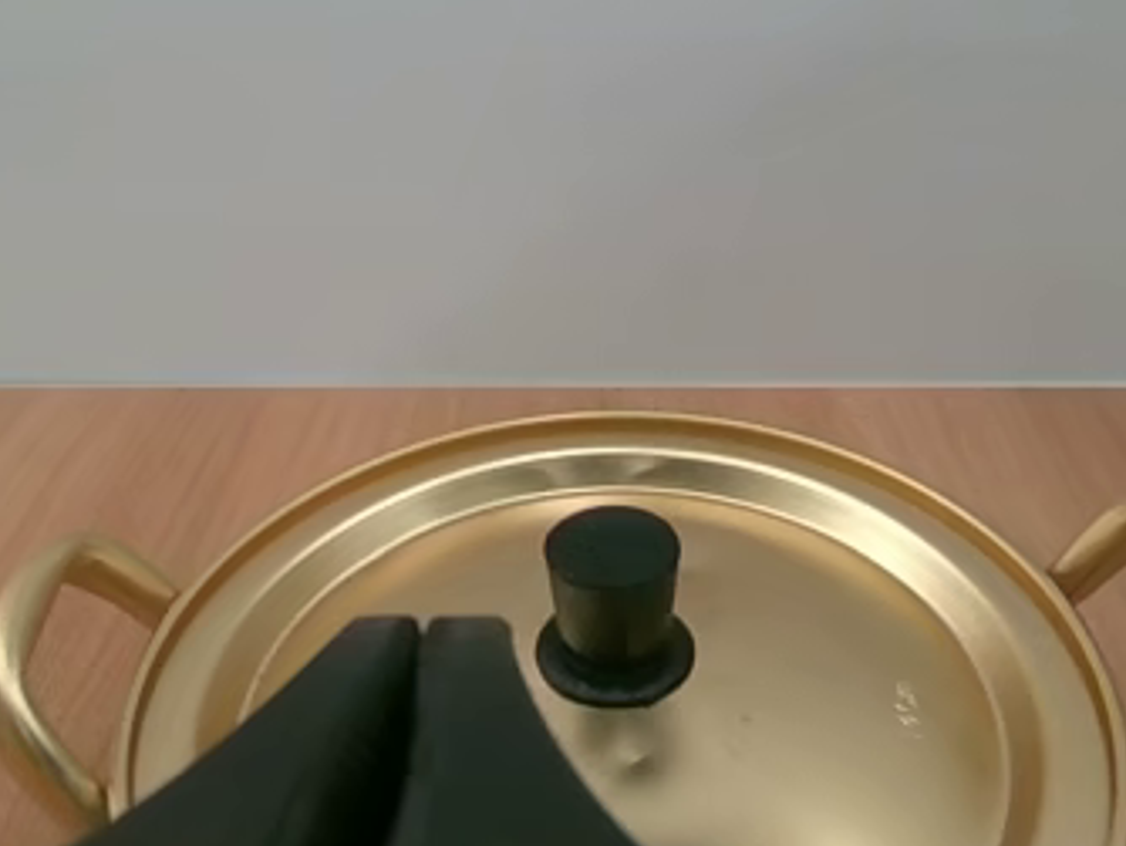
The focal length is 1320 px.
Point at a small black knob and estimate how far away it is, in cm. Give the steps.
Location: (618, 648)
Edges: (615, 507), (615, 706)
Apparent size = 706 - 507 = 199 px
True size ~ 3.3 cm
Distance from the camera = focal length * true size / apparent size = 1320 * 3.3 / 199 = 21.9 cm
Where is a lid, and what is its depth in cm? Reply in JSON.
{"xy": [878, 773], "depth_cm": 21.0}
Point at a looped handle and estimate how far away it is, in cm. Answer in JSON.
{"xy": [92, 564], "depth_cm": 24.2}
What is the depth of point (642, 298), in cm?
43.5
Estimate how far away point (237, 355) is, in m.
0.452
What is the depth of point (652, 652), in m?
0.220
